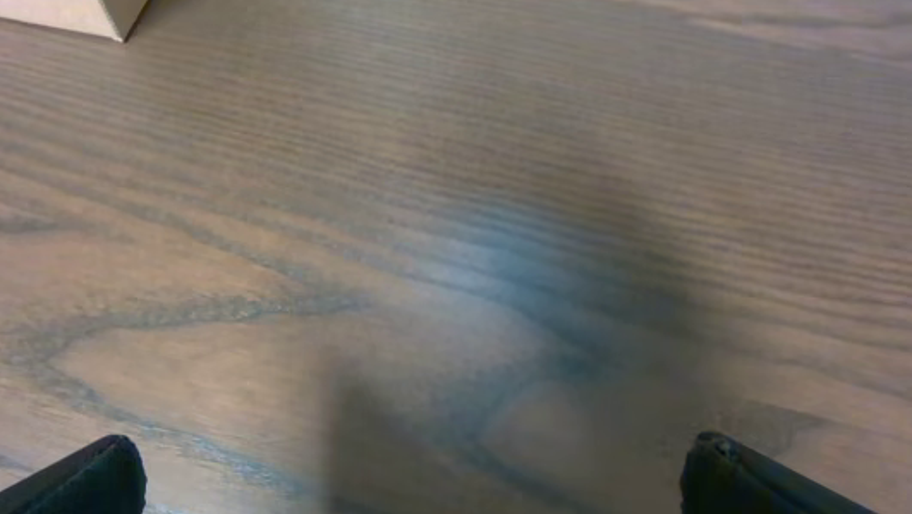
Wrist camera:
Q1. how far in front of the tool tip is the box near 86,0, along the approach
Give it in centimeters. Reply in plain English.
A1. Measured along the approach axis, the fingertips are short of the box near 86,0 by 17.3 cm.

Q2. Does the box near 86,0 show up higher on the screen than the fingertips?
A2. Yes.

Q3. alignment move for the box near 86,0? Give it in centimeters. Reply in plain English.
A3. To point right at the box near 86,0, I need to shift 12.9 cm to the left and 7.9 cm up.

